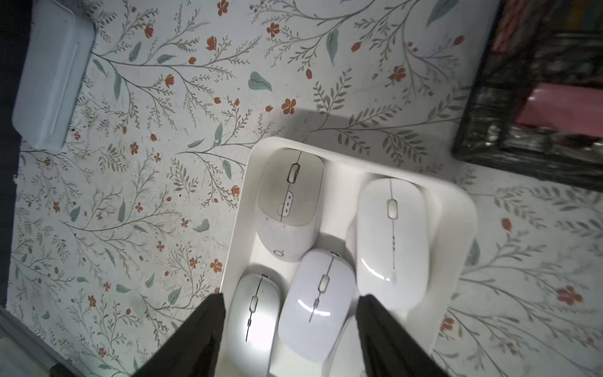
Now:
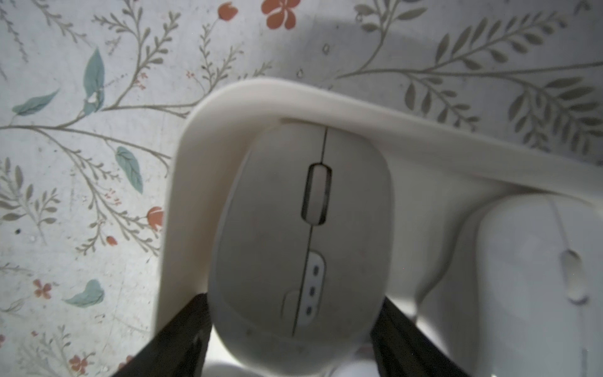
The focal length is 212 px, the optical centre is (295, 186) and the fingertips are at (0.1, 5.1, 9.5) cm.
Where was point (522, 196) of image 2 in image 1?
[381, 179]
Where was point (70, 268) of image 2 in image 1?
[197, 213]
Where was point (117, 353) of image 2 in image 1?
[211, 257]
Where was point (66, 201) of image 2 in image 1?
[200, 182]
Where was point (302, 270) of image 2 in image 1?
[285, 197]
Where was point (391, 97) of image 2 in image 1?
[332, 138]
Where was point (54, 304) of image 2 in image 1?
[188, 230]
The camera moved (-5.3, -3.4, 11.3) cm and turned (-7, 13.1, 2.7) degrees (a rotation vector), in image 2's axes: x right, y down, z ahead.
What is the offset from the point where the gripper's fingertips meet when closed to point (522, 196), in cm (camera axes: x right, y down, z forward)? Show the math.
In image 1: (381, 179)
Lens distortion: small
Without the rotation = (381, 179) rotated by (7, -13.1, -2.7) degrees = (328, 151)
Shift in x = 328 - 522 = -194 px
Pixels from centre = 328 - 295 = 33 px
Depth = (focal length × move right - pixels from centre × move ahead) / shift = (212 × (-5.3) - 33 × 11.3) / (-194) = (-1123.6 - 372.9) / (-194) = -1496.5 / (-194) = 7.7 cm
Right of the camera = (x - centre x) × depth / focal length = (522 - 295) × 7.7 / 212 = 8.2 cm
Down from the camera = (y - centre y) × depth / focal length = (196 - 186) × 7.7 / 212 = 0.4 cm
Offset = (right, down, depth) - fingertips = (8.2, 0.4, 7.7) - (0.1, 5.1, 9.5) = (8.1, -4.7, -1.8) cm
Is that point where the fingertips would close? no
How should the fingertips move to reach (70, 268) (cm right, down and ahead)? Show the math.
In image 1: (197, 213)
Lens distortion: small
Without the rotation = (197, 213) rotated by (7, -13.1, -2.7) degrees = (132, 195)
Shift in y = 195 - 268 = -73 px
Pixels from centre = 195 - 186 = 9 px
Depth = (focal length × move down - pixels from centre × move ahead) / shift = (212 × (-3.4) - 9 × 11.3) / (-73) = (-720.8 - 101.7) / (-73) = -822.5 / (-73) = 11.3 cm
Right of the camera ≈ -12.0 cm
Down from the camera ≈ 4.1 cm
Offset = (right, down, depth) - fingertips = (-12.0, 4.1, 11.3) - (0.1, 5.1, 9.5) = (-12.1, -1.0, 1.8) cm
Is that point where the fingertips would close? no
